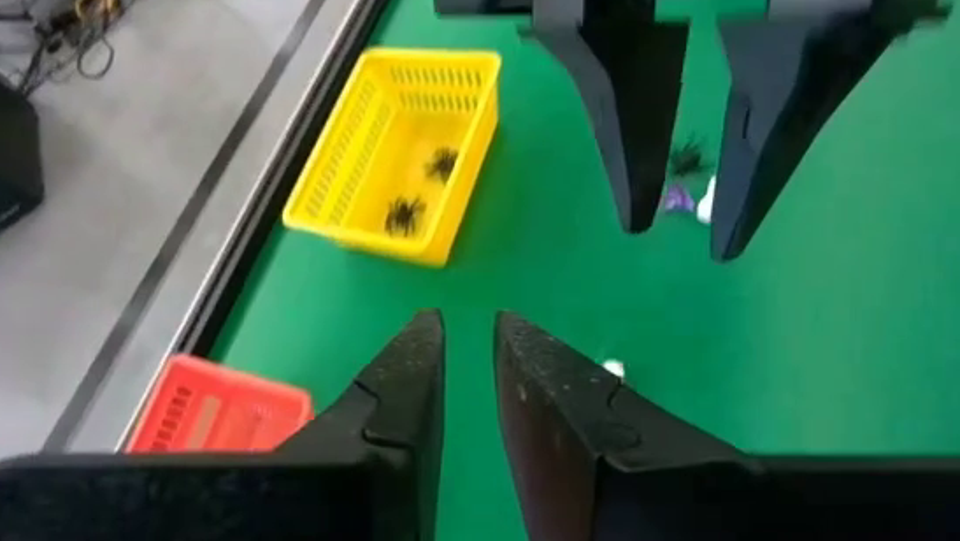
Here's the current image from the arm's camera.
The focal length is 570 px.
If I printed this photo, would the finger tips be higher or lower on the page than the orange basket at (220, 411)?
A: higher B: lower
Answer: A
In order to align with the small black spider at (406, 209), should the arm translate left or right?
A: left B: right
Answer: A
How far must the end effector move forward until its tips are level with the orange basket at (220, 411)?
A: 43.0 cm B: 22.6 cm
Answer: B
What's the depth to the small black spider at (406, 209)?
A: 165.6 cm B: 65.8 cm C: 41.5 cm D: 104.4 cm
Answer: C
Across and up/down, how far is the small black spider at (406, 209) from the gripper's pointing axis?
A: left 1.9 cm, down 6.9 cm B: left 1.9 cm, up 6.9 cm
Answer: A
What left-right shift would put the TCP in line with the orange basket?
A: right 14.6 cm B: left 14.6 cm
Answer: B
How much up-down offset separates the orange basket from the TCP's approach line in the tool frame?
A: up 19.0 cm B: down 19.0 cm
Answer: B
